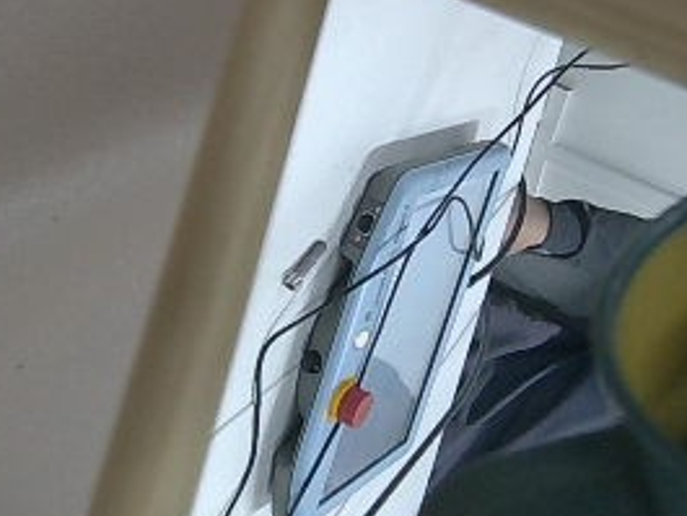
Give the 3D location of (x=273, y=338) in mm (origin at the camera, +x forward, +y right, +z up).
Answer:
(803, -46, -53)

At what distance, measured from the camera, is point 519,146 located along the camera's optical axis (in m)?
1.119

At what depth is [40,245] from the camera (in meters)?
0.342

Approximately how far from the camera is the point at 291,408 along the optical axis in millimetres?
885

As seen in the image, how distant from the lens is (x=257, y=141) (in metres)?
0.125

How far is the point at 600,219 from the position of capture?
1593 millimetres

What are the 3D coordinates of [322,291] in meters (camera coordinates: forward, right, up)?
(0.834, -0.014, -0.023)

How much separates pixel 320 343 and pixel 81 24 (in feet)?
1.814

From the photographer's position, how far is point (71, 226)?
13.88 inches

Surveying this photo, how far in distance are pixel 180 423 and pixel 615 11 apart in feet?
0.197

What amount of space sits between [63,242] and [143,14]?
71 mm

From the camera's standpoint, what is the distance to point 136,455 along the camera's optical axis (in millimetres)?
113

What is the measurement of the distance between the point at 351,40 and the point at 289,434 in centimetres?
32.6

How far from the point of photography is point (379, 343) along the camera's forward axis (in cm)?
91.2

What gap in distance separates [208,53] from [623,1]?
0.874 ft

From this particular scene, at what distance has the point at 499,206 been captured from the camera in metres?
1.124

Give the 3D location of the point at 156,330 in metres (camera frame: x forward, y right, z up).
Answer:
(0.118, -0.018, -0.007)
